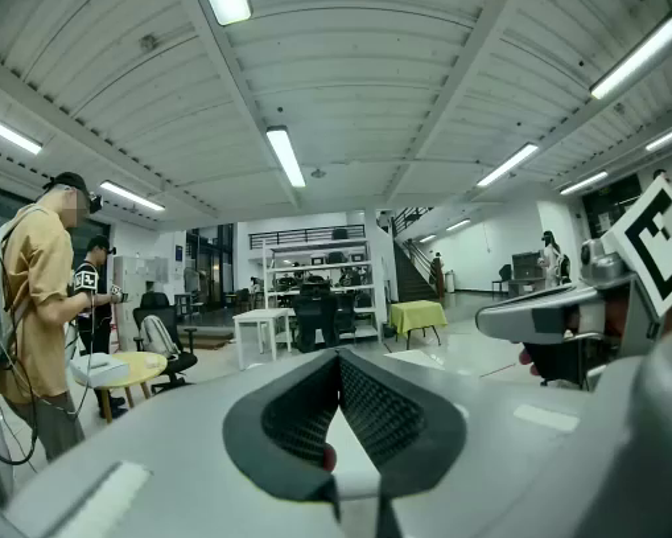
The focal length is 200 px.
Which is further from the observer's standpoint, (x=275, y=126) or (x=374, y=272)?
(x=374, y=272)

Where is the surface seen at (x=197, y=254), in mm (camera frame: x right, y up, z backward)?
(-3775, 352, -4784)

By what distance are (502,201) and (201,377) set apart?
22.997 feet

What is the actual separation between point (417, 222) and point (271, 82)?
4884mm

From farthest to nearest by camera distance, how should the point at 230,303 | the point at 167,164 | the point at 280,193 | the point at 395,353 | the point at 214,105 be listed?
the point at 230,303, the point at 280,193, the point at 167,164, the point at 214,105, the point at 395,353

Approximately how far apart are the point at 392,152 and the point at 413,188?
4.767ft

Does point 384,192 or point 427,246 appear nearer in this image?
point 384,192

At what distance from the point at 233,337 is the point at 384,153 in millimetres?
4592

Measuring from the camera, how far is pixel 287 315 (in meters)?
3.265

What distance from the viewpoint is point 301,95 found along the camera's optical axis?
1.510 metres

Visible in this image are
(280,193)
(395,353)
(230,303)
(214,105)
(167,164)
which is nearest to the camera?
(395,353)

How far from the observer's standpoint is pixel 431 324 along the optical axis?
2774 millimetres

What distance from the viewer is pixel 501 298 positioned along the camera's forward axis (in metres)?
4.344

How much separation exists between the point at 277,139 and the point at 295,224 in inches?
157.84

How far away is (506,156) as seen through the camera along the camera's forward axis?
2.450 metres

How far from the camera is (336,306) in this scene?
220.8 centimetres

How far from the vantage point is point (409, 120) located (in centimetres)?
191.5

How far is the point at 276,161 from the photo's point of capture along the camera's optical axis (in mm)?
2317

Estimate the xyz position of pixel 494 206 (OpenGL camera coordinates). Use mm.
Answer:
(4249, 1609, -4315)

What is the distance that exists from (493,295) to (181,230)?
8350 mm

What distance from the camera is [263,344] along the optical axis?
11.600 feet

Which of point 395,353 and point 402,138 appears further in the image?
point 402,138

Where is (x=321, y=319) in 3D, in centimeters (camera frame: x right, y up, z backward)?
(-16.3, -56.2, -218.9)
